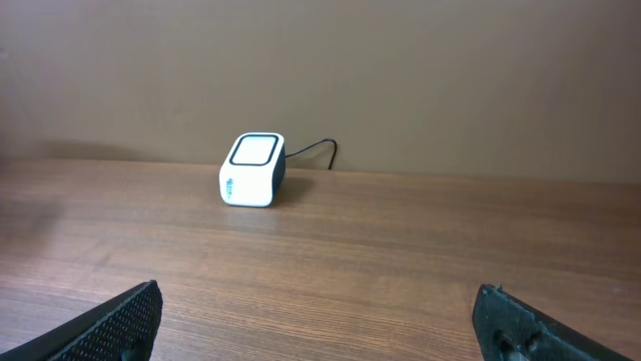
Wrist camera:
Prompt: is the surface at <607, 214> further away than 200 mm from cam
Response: yes

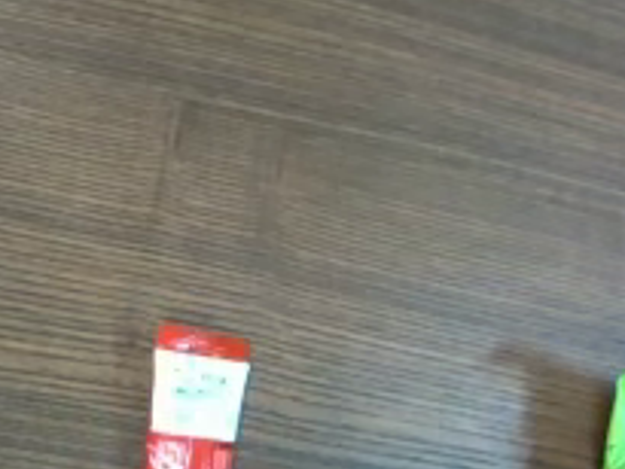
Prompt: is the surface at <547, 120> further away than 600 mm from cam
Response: no

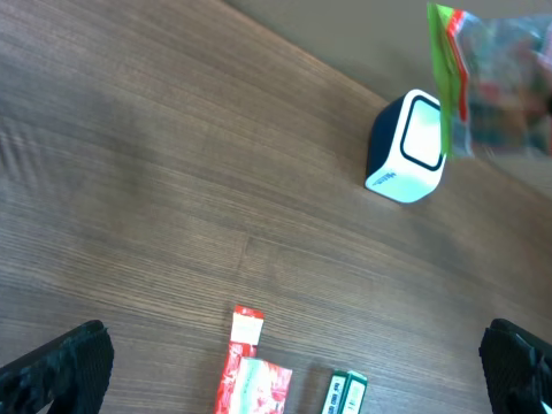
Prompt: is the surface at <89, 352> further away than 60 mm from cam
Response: yes

